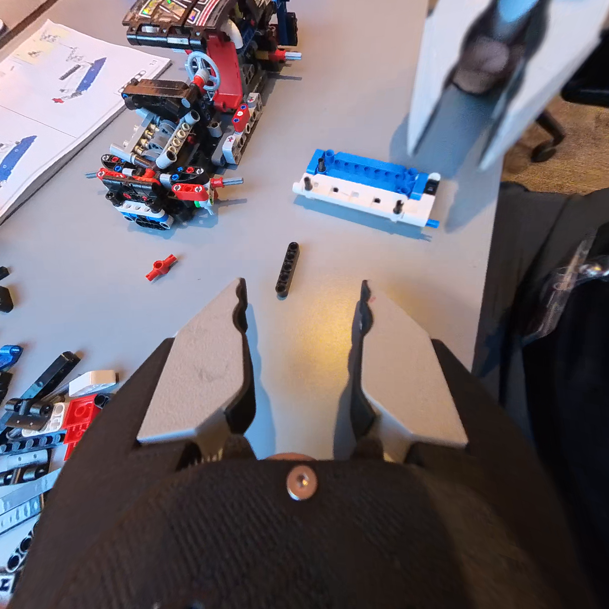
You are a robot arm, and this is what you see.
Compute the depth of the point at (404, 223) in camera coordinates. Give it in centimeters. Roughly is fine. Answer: 18 centimeters
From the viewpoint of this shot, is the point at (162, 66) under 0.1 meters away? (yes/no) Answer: no
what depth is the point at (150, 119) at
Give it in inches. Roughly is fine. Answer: 8 inches
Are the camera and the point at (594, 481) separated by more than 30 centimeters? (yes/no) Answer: no
